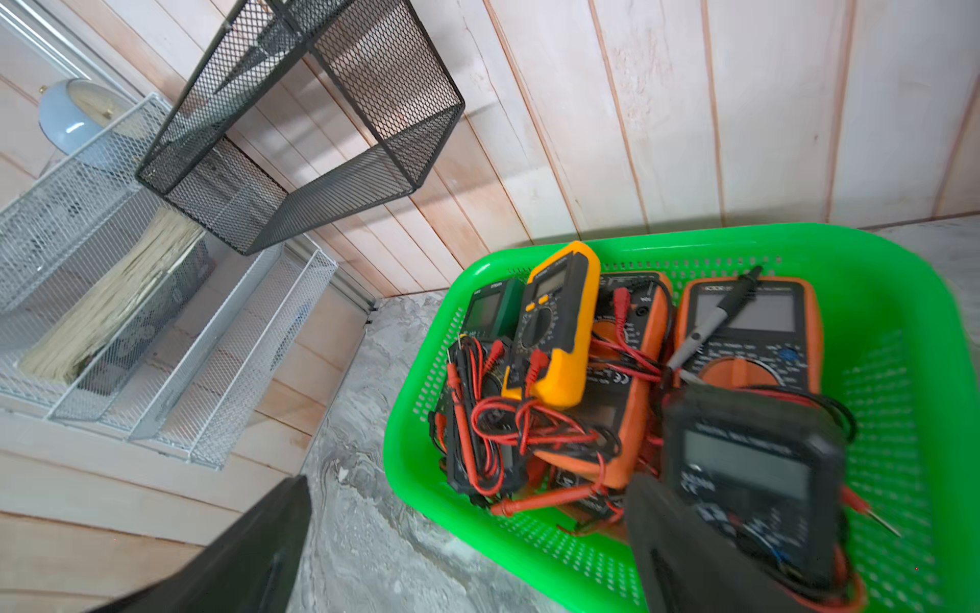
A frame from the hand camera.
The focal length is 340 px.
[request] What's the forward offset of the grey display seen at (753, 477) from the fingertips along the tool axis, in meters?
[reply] approximately 0.046 m
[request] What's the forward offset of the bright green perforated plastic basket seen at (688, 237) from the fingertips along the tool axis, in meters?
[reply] approximately 0.217 m
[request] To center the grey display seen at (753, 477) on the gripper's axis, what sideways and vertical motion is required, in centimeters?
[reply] right 13.0 cm, down 5.0 cm
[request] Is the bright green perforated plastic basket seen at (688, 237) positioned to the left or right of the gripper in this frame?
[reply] right
